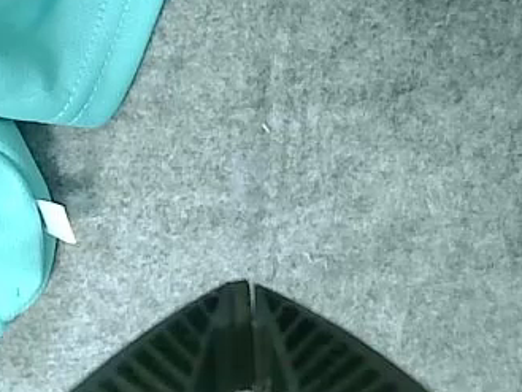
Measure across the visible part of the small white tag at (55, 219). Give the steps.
True size: about 1.4 cm
Edges: (49, 202), (63, 241)
Size in pixels = sqrt((63 - 49)^2 + (241 - 202)^2) = 41 px
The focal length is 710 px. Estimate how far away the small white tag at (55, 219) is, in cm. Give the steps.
Depth = focal length * true size / size in pixels = 710 * 1.4 / 41 = 24.2 cm
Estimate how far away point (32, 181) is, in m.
0.22
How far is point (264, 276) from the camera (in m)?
0.24
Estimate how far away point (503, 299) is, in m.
0.23
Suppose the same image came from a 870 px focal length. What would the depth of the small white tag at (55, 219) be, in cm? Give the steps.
Depth = focal length * true size / size in pixels = 870 * 1.4 / 41 = 29.7 cm
